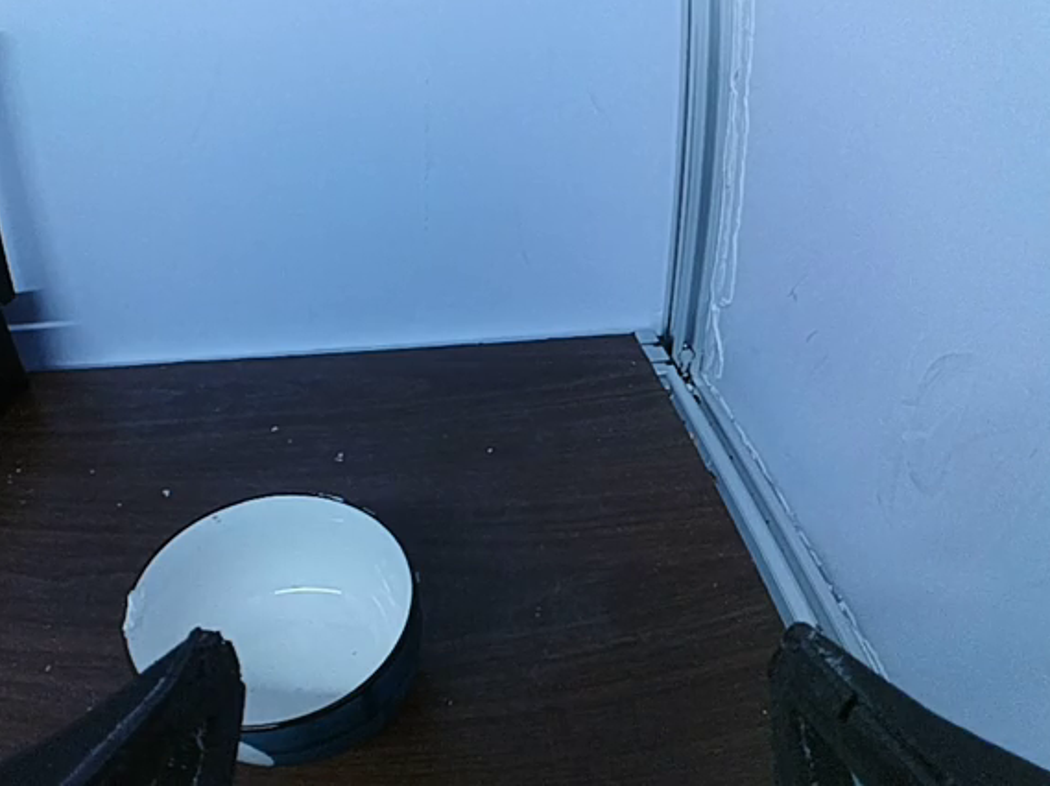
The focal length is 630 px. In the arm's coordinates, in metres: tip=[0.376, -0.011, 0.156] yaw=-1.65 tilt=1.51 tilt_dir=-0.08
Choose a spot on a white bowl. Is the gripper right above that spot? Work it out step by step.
White bowl: pixel (305, 582)
Spot straight below the gripper: below the picture
Error right in the picture ≈ -0.087 m
Error up in the picture ≈ 0.115 m
Picture right, in the arm's axes = (cos(yaw), sin(yaw)) = (cos(-1.65), sin(-1.65)) = (-0.079, -0.997)
Picture up, in the arm's axes = (-sin(yaw), cos(yaw)) = (0.997, -0.079)
Move = error right × picture right + error up × picture up = -0.087 × (-0.079, -0.997) + 0.115 × (0.997, -0.079) = (0.122, 0.078) m
New position = tip + move = (0.376, -0.011) + (0.122, 0.078) = (0.498, 0.067) m
Distance to move = √(0.122² + 0.078²) = 0.145 m
Lined up (within 0.02 m)? 0.145 ≥ 0.02, so no
